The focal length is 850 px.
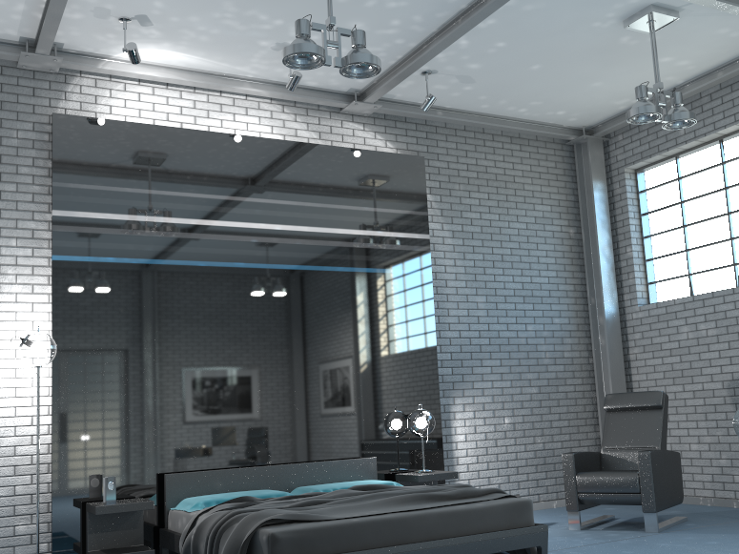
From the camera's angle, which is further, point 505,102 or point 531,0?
point 505,102

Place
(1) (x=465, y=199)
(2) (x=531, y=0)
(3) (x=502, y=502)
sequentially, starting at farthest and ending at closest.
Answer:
(1) (x=465, y=199) → (2) (x=531, y=0) → (3) (x=502, y=502)

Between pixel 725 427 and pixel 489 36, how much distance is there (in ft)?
13.7

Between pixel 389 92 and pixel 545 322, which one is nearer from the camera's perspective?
pixel 389 92

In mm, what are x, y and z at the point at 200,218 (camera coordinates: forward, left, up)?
(7119, 1408, 485)

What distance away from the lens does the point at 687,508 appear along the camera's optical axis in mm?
7764

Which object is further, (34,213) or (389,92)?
(389,92)

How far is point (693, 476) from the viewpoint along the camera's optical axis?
8.06 m

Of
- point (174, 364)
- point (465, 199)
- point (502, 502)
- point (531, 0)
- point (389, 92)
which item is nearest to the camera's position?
point (502, 502)

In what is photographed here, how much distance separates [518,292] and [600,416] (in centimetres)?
158

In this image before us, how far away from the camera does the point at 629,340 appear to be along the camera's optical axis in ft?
29.1

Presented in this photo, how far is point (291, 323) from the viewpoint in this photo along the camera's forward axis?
733cm

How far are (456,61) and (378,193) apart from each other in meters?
1.41

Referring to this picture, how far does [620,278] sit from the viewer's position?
29.6 feet

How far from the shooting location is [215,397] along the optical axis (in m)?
6.91

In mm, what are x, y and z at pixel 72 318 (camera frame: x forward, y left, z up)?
(6509, 2260, -321)

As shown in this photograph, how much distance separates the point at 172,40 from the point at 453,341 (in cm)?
376

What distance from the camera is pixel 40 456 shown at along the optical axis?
6372 millimetres

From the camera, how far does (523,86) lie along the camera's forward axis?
795cm

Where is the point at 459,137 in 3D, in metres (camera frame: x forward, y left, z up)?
(8.71, -0.92, 1.43)

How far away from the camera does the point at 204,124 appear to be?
744 centimetres

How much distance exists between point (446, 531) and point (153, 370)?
2.85 m

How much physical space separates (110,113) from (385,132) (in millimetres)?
2607
